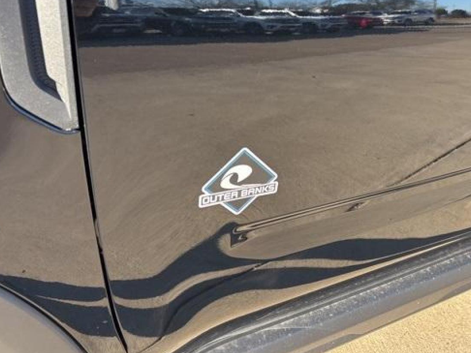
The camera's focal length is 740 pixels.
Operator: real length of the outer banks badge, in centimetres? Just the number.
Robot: 10.5
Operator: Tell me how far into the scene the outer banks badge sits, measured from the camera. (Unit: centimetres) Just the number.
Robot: 97.8
